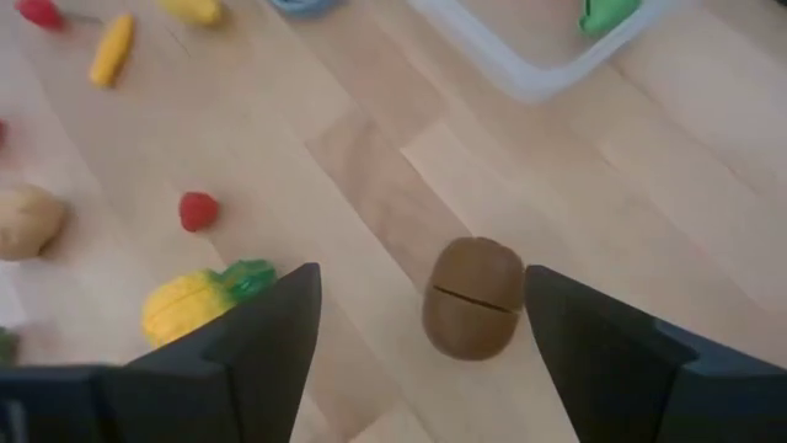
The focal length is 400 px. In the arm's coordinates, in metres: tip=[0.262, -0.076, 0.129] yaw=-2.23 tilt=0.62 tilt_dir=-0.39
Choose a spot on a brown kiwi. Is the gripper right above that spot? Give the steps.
Brown kiwi: at (474, 297)
Spot straight below the gripper: (449, 301)
Error right in the image ≈ 0.012 m
Error up in the image ≈ 0.002 m
Image right, in the arm's axes = (cos(yaw), sin(yaw)) = (cos(-2.23), sin(-2.23)) = (-0.612, -0.790)
Image up, in the arm's axes = (-sin(yaw), cos(yaw)) = (0.790, -0.612)
Move = error right * image right + error up * image up = 0.012 * (-0.612, -0.790) + 0.002 * (0.790, -0.612) = (-0.006, -0.011) m
Goal = tip + move = (0.262, -0.076) + (-0.006, -0.011) = (0.256, -0.087) m
Length of the move = sqrt((-0.006)^2 + (-0.011)^2) = 0.013 m
Lined up (within 0.02 m)? 0.013 < 0.02, so yes
